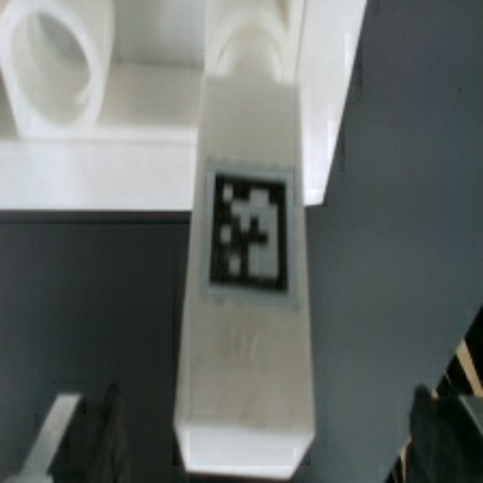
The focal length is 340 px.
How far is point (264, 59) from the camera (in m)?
0.12
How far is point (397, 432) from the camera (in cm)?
33.7
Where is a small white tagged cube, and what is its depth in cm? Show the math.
Location: (244, 395)
Opposite edges: (188, 278), (307, 278)
Size in pixels = 307 − 188 = 119 px
Physical size ≈ 3.2 cm
Distance = focal length × physical size ÷ size in pixels = 340 × 3.2 ÷ 119 = 9.1 cm
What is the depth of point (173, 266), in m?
0.20
